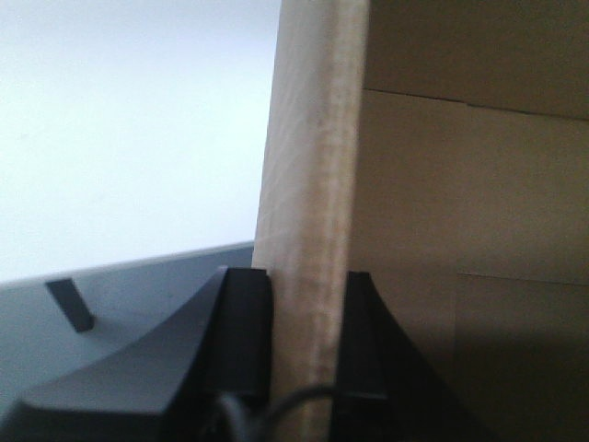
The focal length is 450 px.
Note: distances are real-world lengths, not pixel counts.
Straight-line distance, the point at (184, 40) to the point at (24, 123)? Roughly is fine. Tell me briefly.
approx 21 centimeters
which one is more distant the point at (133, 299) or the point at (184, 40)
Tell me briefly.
The farther one is the point at (133, 299).
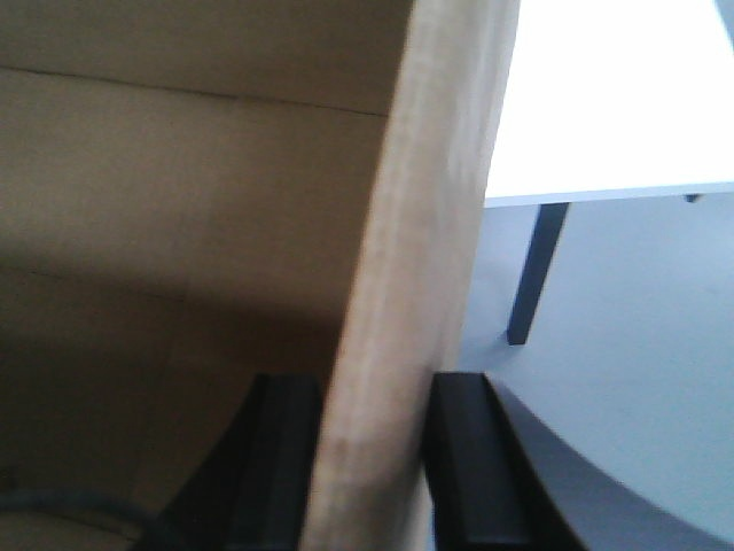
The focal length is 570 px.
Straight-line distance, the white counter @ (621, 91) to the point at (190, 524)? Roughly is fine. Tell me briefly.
approx 59 centimeters
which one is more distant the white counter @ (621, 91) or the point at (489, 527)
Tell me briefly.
The farther one is the white counter @ (621, 91).
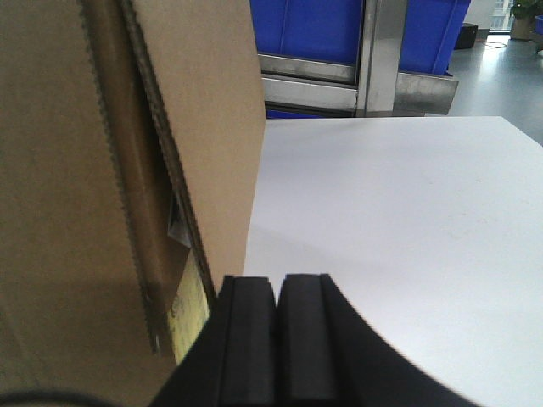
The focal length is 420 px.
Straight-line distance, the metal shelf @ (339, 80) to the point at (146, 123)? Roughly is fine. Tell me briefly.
approx 66 centimeters
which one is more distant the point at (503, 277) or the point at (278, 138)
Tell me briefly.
The farther one is the point at (278, 138).
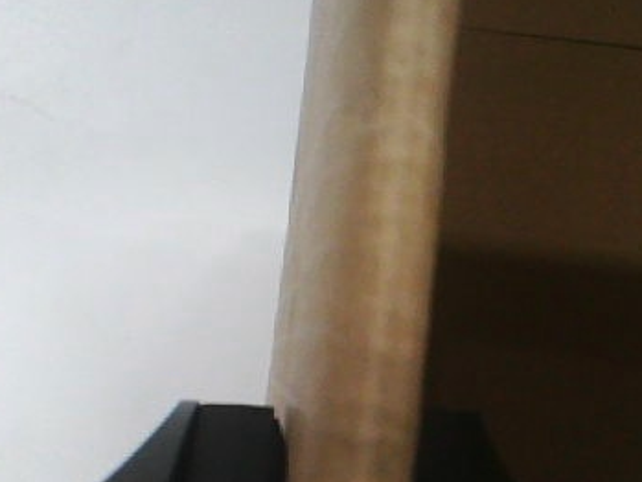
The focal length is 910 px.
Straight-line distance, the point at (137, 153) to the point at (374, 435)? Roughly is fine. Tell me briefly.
approx 33 centimeters
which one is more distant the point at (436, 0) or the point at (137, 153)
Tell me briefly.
The farther one is the point at (137, 153).
